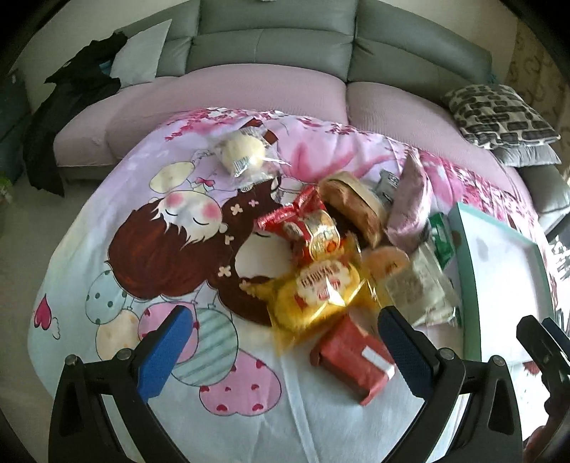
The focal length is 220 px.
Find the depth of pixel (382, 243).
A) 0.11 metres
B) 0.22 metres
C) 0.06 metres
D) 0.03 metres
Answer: B
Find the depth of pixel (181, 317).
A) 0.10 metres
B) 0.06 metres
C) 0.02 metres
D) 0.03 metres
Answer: A
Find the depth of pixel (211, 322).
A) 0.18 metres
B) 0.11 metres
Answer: A
